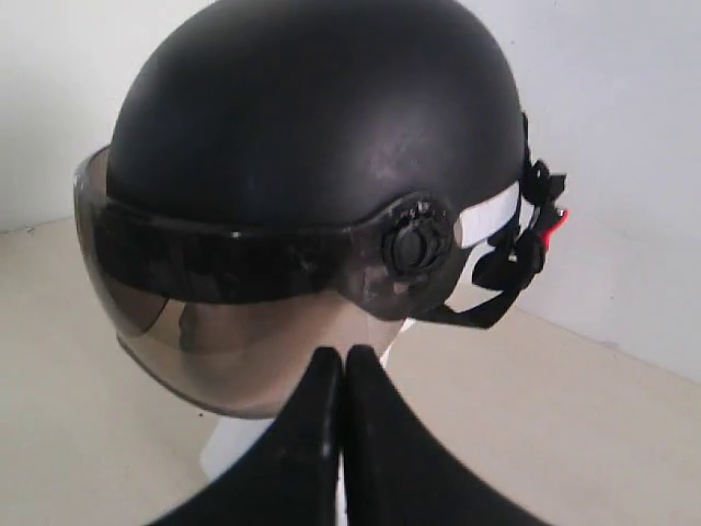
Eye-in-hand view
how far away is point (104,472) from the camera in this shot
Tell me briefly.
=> I'd say 0.447 meters.
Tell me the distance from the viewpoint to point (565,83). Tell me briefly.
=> It's roughly 0.618 meters from the lens.
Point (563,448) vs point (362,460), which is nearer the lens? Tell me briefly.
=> The nearer one is point (362,460).
